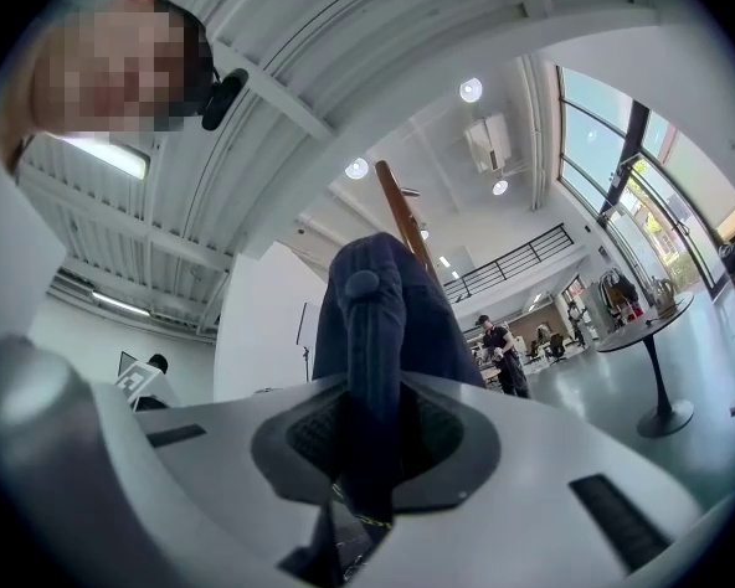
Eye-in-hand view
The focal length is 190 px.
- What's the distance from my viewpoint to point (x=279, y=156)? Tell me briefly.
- Somewhere near 1.29 m.
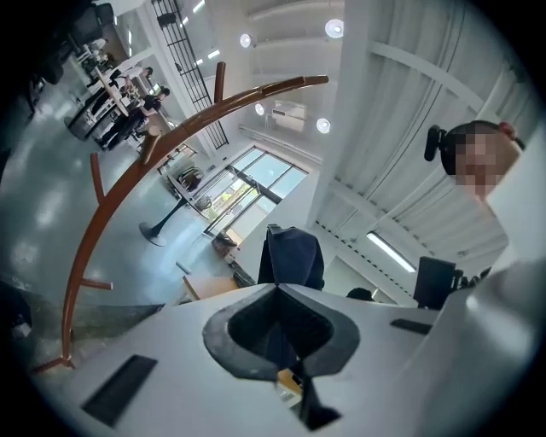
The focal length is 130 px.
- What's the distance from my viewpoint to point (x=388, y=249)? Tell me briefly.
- Somewhere near 1.94 m.
